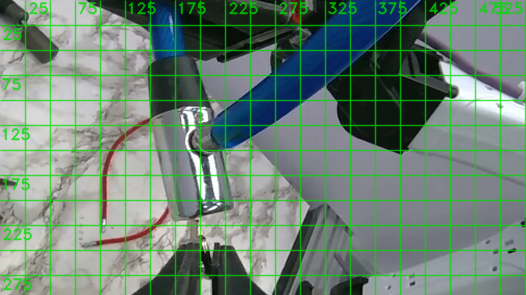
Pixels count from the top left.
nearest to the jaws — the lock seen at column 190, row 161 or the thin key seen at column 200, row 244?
the thin key
